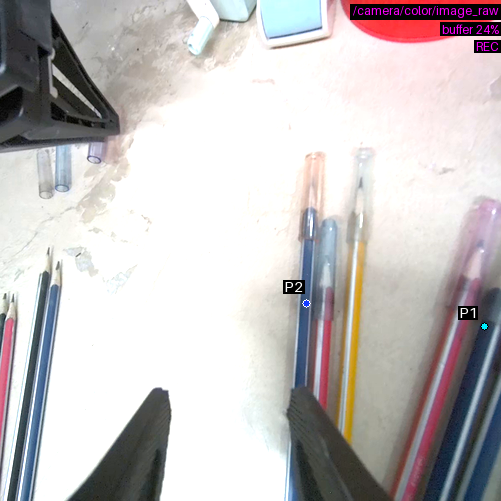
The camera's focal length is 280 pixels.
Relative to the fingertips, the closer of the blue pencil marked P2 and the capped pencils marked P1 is the blue pencil.
